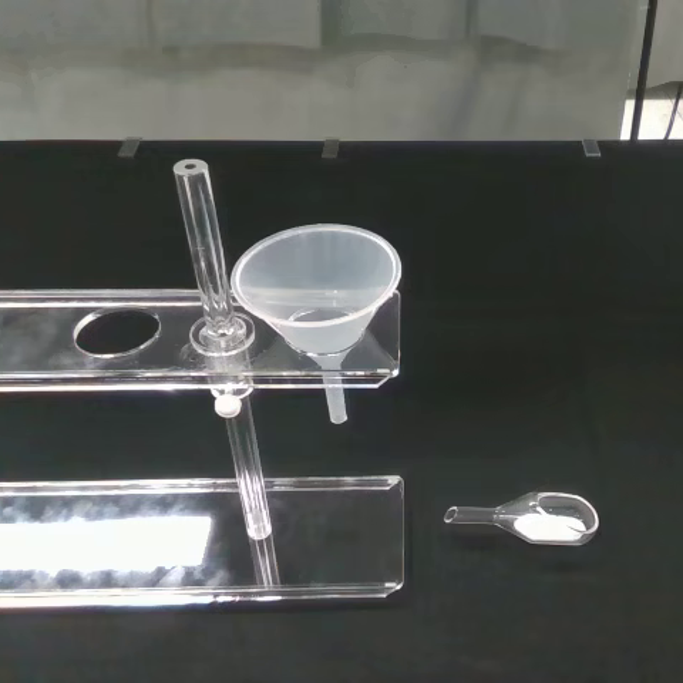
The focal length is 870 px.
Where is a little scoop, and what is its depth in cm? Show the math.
Pixel: (528, 518)
Edges: (444, 518), (598, 518)
Size in the image = 598 - 444 = 154 px
Actual size ≈ 10.7 cm
Distance from the camera = focal length · actual size / size in the image = 870 · 10.7 / 154 = 60.4 cm
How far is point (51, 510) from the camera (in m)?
0.62
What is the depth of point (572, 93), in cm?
122.9
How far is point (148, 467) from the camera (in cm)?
64.8
